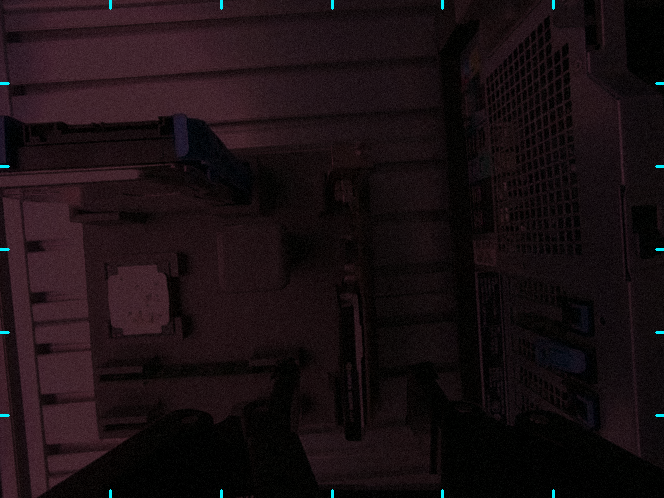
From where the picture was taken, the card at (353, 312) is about 9.3 inches away.
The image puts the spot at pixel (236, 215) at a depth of 11.2 inches.
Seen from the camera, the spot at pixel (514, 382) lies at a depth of 11.5 inches.
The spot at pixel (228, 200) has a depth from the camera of 10.1 inches.
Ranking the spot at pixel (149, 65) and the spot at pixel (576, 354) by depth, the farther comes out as the spot at pixel (149, 65).
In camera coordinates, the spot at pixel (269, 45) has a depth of 12.2 inches.
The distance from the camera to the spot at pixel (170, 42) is 12.2 inches.
